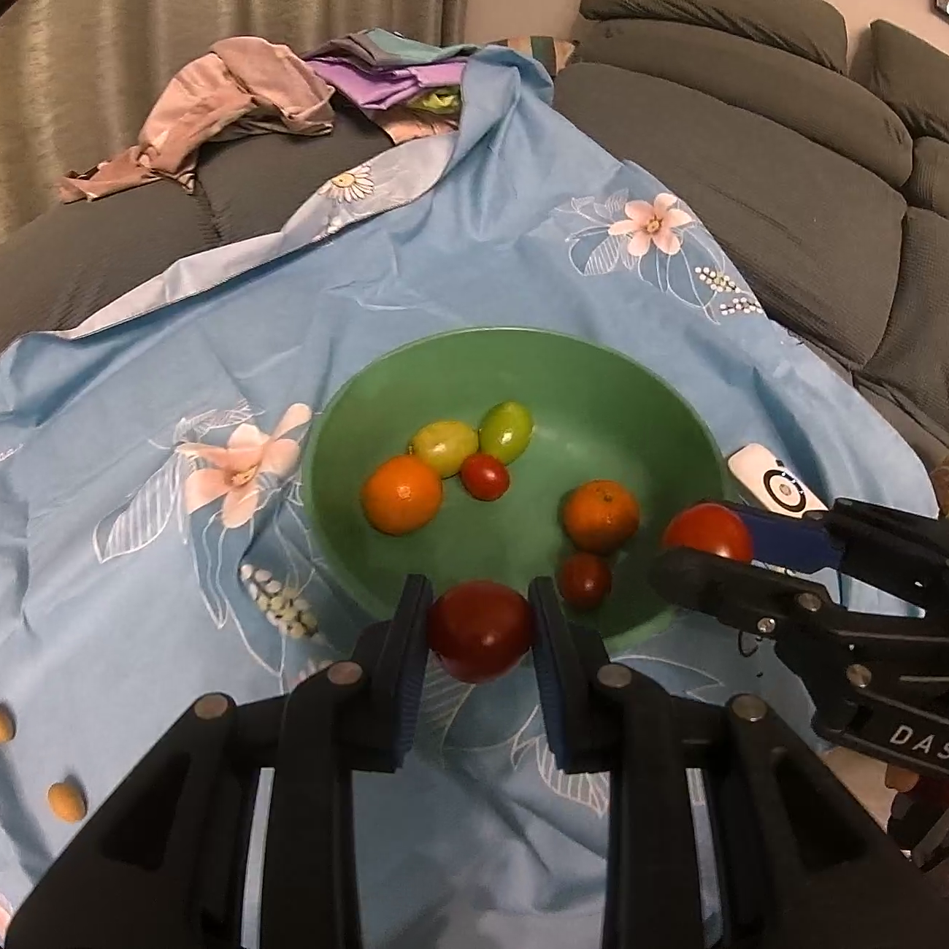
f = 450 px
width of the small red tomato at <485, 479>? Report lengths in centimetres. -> 3.1 cm
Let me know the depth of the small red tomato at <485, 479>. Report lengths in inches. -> 10.5 in
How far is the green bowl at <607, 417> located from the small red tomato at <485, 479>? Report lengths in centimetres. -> 9.0 cm
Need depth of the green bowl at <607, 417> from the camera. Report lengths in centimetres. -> 28.2 cm
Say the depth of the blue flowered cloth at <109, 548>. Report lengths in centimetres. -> 21.0 cm
